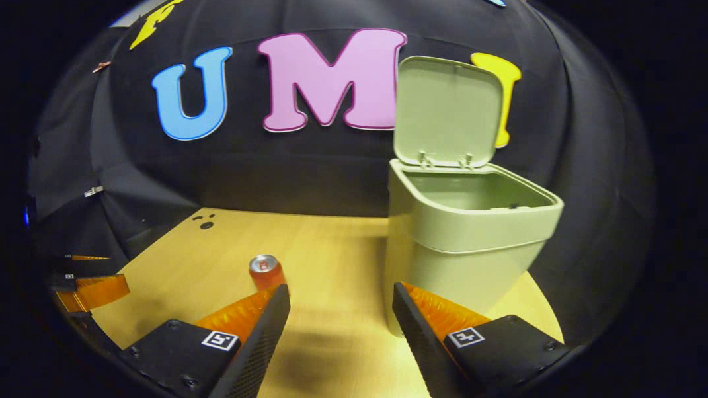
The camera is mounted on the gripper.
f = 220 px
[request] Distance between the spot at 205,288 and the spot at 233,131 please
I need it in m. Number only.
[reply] 0.479
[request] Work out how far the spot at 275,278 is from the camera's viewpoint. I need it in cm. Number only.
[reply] 33.2
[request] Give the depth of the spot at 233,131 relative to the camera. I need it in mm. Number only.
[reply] 498
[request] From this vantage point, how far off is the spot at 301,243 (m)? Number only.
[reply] 0.582
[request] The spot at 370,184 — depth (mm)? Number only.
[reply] 612
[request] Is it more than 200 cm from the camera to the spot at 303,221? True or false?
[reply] False.
